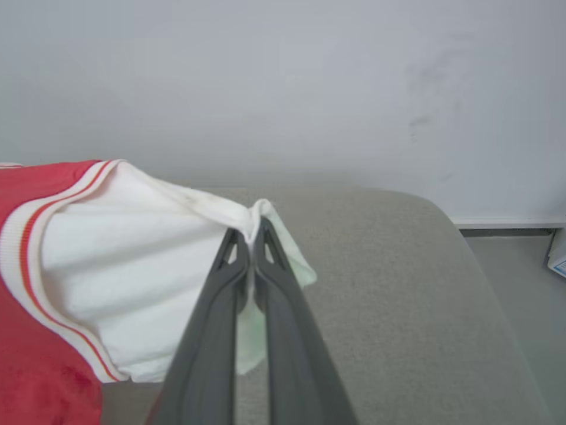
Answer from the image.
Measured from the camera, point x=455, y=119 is 570 mm away.
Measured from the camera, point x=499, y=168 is 683 mm away.
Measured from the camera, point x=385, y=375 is 275 mm away.
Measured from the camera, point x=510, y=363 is 302 mm away.
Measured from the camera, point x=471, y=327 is 317 mm away.
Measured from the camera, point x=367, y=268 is 341 mm away.
